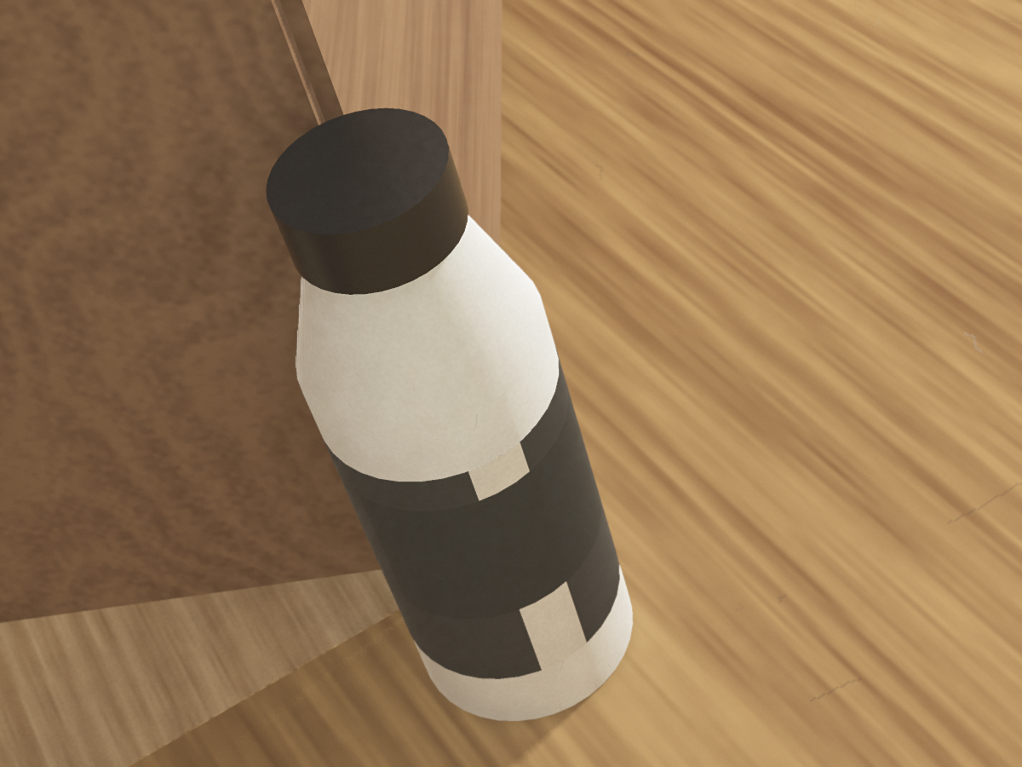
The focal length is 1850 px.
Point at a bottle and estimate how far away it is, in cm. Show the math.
Position in the image: (449, 418)
Edges: (329, 451), (564, 378)
Size in the image = sqrt((564 - 329)^2 + (451 - 378)^2) = 246 px
Real size ≈ 4.3 cm
Distance = focal length * real size / size in the image = 1850 * 4.3 / 246 = 32.3 cm
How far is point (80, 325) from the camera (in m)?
0.346
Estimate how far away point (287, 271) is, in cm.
33.6
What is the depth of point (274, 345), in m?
0.350
